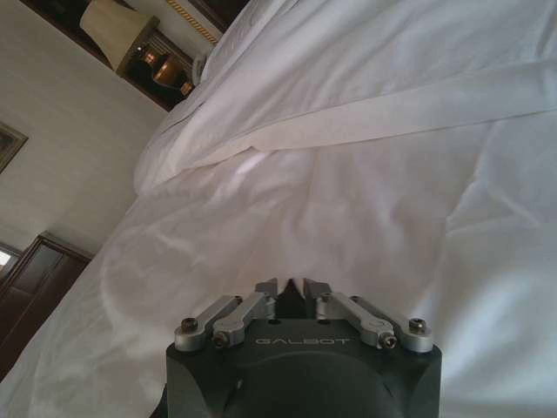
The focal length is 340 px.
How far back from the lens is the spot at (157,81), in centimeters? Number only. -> 219.6
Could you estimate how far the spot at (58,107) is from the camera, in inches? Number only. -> 116.2
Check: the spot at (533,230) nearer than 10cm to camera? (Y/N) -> N.
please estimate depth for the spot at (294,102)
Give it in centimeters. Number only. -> 35.0
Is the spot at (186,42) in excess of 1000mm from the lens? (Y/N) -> Y.
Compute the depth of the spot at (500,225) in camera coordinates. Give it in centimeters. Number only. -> 18.1
